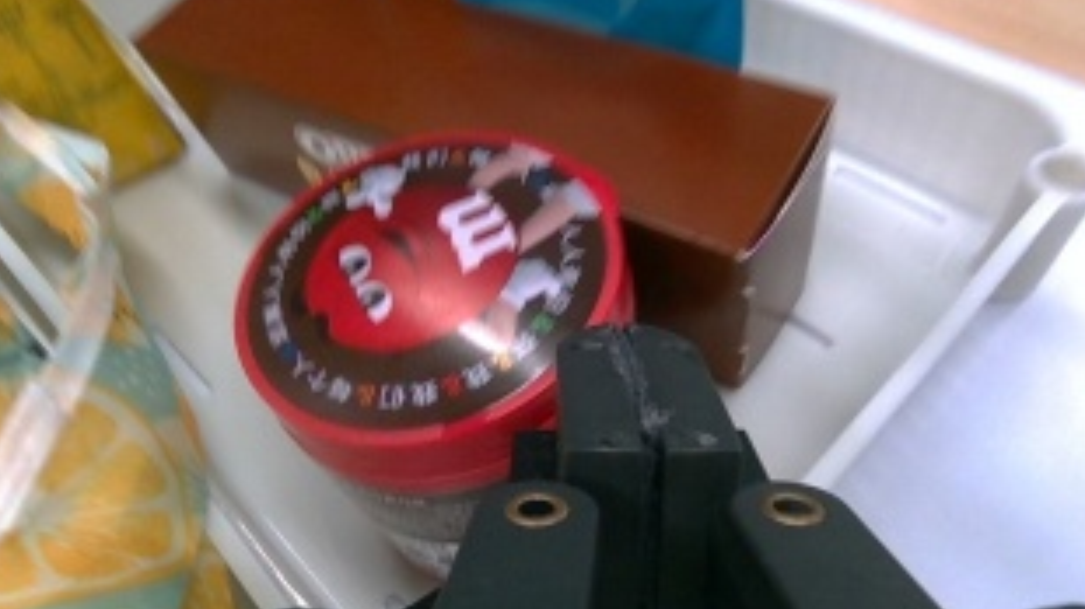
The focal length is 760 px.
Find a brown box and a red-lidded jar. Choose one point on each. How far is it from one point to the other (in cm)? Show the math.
Brown box: at (295, 50), depth ≈ 19.8 cm
Red-lidded jar: at (425, 274), depth ≈ 11.5 cm
Gap in the image plane ≈ 8.5 cm
Depth gap = 19.8 − 11.5 = 8.3 cm
Straight-line distance = √(gap in the image plane² + depth gap²) = √(8.5² + 8.3²) = 11.9 cm
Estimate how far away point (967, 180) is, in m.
0.211
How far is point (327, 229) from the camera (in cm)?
12.9
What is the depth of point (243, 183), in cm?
25.4
